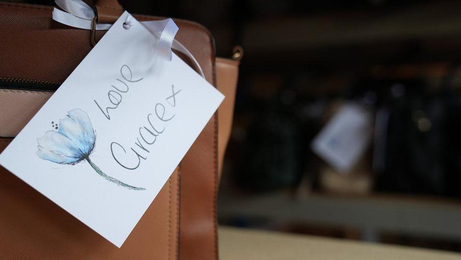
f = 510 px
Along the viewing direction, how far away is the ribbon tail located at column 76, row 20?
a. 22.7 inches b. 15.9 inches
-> b. 15.9 inches
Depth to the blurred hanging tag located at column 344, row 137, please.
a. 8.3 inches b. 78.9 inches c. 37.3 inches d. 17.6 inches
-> c. 37.3 inches
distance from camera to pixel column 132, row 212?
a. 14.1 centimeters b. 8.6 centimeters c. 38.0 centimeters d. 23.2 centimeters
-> c. 38.0 centimeters
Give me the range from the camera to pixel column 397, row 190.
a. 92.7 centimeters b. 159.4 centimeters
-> a. 92.7 centimeters
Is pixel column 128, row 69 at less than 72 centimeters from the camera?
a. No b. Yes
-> b. Yes
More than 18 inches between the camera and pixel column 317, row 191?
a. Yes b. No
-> a. Yes
